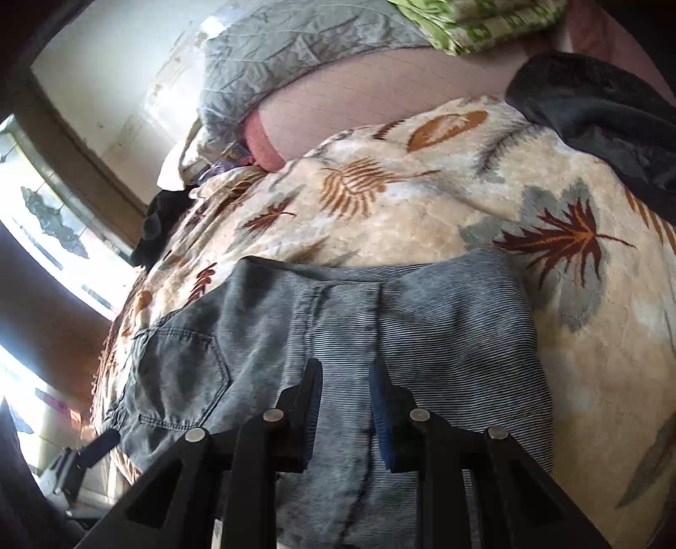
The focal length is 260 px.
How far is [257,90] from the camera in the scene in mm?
432

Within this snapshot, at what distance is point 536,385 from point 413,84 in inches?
21.07

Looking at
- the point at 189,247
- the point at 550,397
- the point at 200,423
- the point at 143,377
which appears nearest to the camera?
the point at 550,397

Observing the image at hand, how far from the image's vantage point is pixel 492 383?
0.356ft

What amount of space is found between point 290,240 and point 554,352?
28.7 cm

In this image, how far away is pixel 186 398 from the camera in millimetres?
202

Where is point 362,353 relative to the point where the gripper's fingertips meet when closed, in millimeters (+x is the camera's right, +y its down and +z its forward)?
(10, -4, 23)

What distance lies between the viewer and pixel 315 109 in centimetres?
45.1

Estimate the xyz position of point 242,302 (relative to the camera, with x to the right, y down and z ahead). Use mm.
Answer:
(-96, 4, 235)

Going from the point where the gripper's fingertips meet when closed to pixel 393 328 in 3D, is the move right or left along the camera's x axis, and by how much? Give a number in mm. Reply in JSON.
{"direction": "right", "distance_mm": 29}

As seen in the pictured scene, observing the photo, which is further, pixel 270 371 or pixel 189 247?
pixel 189 247

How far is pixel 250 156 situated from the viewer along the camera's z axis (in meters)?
0.600

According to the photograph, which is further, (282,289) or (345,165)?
(345,165)

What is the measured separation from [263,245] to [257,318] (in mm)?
138

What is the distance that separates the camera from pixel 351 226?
0.263m

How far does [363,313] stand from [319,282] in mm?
63

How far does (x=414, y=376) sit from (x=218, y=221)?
0.518 m

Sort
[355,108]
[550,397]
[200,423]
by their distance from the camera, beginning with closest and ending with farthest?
[550,397], [200,423], [355,108]

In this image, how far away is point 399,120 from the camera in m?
0.429

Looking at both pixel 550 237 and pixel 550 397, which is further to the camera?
pixel 550 237

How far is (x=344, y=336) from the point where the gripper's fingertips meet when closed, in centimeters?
3.5

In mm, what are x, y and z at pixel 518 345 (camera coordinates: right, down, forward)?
(89, 24, 108)

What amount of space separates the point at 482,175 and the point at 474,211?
2.85 inches

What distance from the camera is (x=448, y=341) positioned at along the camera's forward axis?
0.436 ft

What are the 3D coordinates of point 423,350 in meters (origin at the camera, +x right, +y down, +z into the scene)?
(0.044, 0.029, 0.137)

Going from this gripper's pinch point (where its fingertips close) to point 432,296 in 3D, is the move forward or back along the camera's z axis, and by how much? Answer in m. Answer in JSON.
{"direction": "forward", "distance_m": 0.026}

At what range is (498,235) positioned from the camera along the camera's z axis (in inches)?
6.65
